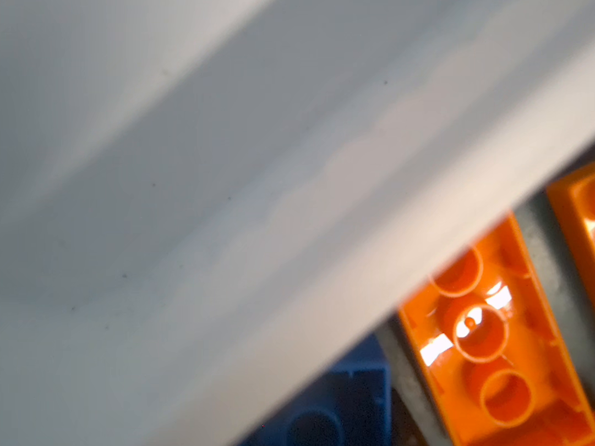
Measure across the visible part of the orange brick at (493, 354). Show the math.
Physical size ~ 3.2 cm
Opposite edges: (427, 382), (557, 329)
Size in the image = sqrt((557 - 427)**2 + (382 - 329)**2) = 140 px
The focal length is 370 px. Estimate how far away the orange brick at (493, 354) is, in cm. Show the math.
Depth = focal length * physical size / size in the image = 370 * 3.2 / 140 = 8.5 cm
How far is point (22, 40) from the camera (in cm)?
8.8
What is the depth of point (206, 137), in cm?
9.1
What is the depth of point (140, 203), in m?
0.09
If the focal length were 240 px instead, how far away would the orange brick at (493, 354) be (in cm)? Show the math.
Depth = focal length * physical size / size in the image = 240 * 3.2 / 140 = 5.5 cm
